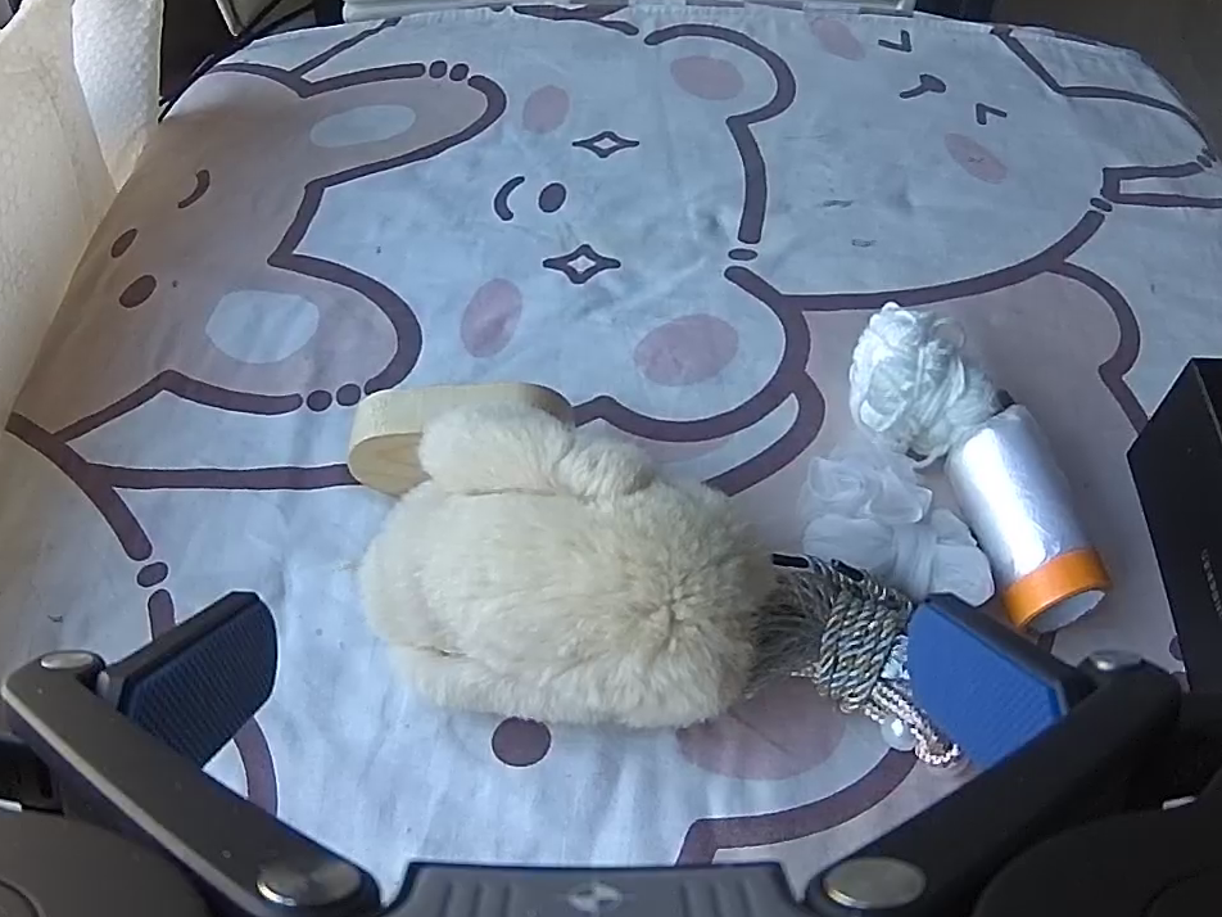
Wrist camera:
Input: If your gaze crosses the photo side to side and lands on the white yarn ball earlier than the cream fluffy plush, which edge is it heading toward, left or right?
Output: Left.
Input: Suppose the robot picks up the cream fluffy plush, then the white yarn ball. Which way does its hand move between the picks, right or left?
Output: Right.
Input: When handing tools across in bottom-to-top image order, which of the white yarn ball or the cream fluffy plush passes over first?
Output: The cream fluffy plush.
Input: Tearing strips off a print of this image starting at its bottom, which of the white yarn ball or the cream fluffy plush is torn away first?
Output: The cream fluffy plush.
